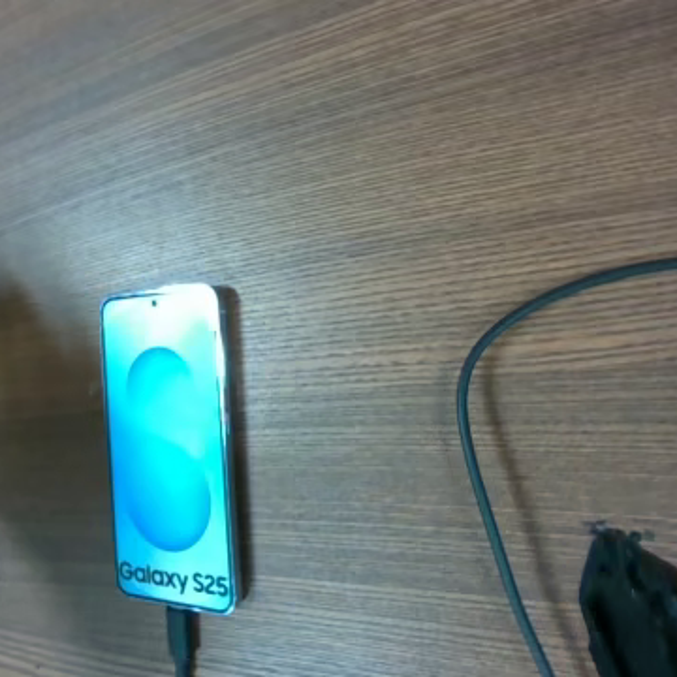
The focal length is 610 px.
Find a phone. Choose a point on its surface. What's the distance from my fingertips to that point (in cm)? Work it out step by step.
Where the fingertips would meet: at (288, 561), depth ≈ 9.5 cm
Phone: at (168, 392), depth ≈ 27.8 cm
Forward = object depth - fingertip depth = 27.8 - 9.5 = 18.3 cm
Right of the fingertips ≈ -5.5 cm
Down from the fingertips ≈ -1.0 cm
Straight-line distance = √(forward² + right² + down²) = √(18.3² + (-5.5)² + (-1.0)²) = 19.1 cm
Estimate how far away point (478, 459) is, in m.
0.226
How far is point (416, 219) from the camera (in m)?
0.236
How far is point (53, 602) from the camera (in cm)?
32.2
